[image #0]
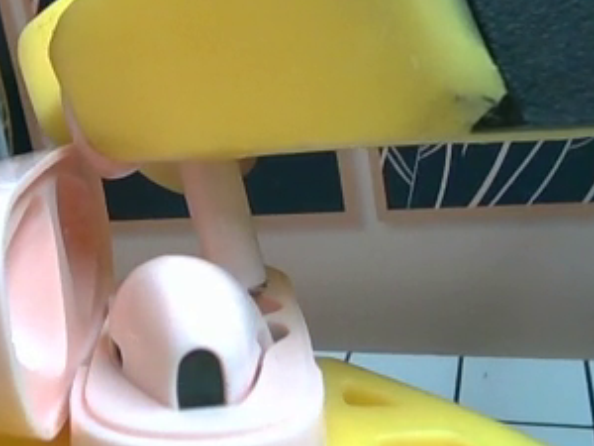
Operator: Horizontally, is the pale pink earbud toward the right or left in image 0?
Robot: Left.
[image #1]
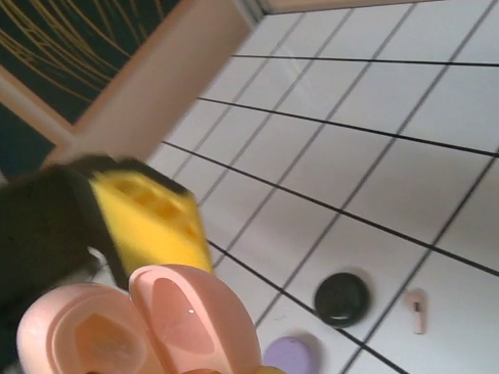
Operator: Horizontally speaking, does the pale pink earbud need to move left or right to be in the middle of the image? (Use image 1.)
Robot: Left.
